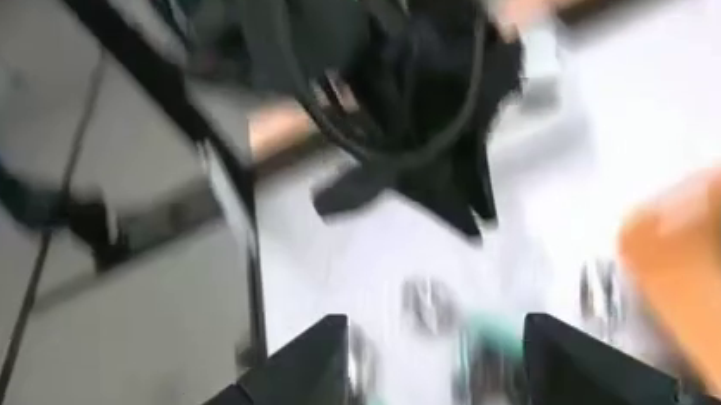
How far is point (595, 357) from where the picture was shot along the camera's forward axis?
81 mm

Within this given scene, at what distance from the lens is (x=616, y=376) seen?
0.074 metres

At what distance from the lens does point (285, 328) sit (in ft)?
2.124

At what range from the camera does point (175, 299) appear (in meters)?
2.077

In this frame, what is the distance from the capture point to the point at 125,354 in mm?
2010

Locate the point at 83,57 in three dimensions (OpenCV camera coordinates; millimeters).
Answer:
(-2047, -1066, 4258)

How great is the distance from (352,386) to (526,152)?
337mm

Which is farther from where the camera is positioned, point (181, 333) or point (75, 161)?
point (75, 161)

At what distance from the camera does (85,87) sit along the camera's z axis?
3859 millimetres

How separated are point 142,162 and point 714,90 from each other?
2.718 meters

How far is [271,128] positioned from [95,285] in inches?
71.24

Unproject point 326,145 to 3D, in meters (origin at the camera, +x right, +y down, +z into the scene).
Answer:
(-0.048, -0.081, 0.821)

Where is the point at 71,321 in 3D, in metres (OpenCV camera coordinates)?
(-1.179, 0.488, 2.279)

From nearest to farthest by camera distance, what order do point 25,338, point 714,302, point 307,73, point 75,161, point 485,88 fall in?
point 307,73, point 485,88, point 714,302, point 25,338, point 75,161

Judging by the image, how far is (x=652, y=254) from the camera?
0.491 m

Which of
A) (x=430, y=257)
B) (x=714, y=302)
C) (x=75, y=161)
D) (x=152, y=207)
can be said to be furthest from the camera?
(x=75, y=161)

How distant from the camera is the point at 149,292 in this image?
2.176 m

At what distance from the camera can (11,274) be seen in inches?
108.25

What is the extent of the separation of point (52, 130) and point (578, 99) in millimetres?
3736

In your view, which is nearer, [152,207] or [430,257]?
[430,257]

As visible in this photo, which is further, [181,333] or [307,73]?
[181,333]

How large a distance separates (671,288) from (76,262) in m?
2.599

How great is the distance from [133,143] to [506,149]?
2.779m
